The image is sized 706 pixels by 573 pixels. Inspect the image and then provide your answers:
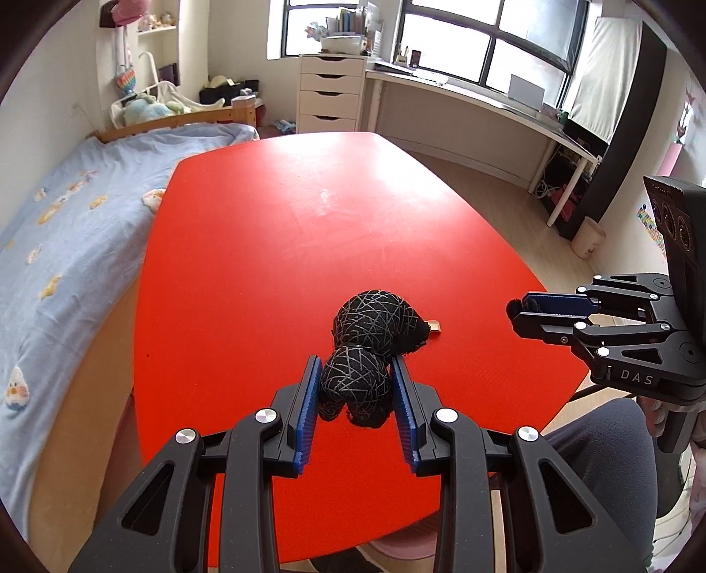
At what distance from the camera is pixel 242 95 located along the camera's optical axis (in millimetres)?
1389

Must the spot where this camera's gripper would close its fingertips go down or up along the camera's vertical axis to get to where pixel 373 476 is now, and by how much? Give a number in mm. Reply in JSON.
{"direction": "down", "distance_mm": 103}

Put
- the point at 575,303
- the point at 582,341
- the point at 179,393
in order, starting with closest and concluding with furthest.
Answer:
the point at 582,341
the point at 575,303
the point at 179,393

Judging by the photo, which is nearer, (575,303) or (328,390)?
(328,390)

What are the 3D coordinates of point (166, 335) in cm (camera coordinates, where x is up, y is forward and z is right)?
(-3.8, 22.7, -19.4)

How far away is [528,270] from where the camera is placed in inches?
13.73

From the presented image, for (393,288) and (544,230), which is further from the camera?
(544,230)

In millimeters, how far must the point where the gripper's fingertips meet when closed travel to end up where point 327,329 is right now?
129

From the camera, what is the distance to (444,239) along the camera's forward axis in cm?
36.6

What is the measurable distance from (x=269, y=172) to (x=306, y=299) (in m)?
0.304

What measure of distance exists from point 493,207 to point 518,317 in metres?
1.583

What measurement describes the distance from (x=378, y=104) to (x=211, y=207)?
1235mm

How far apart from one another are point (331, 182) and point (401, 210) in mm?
133

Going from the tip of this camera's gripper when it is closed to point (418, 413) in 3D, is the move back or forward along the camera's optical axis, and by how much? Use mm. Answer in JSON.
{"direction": "back", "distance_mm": 51}

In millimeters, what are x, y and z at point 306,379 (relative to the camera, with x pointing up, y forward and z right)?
(-30, 97, -18)

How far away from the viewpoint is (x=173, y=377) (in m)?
0.203

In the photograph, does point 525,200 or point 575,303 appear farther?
point 525,200

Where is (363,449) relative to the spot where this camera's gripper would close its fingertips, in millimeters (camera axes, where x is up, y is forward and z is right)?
(-84, 60, 6)

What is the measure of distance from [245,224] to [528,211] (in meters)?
1.842

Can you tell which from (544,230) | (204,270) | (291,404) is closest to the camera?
(291,404)

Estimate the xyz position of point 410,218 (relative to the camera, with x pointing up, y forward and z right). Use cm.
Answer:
(11.8, 38.5, 8.1)

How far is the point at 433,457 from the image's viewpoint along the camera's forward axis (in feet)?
0.208

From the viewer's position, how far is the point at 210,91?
129.0 cm

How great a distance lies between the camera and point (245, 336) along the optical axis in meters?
0.241

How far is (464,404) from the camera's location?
22.0cm

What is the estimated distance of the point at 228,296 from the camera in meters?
0.266

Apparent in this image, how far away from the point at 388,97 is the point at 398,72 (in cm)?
40.2
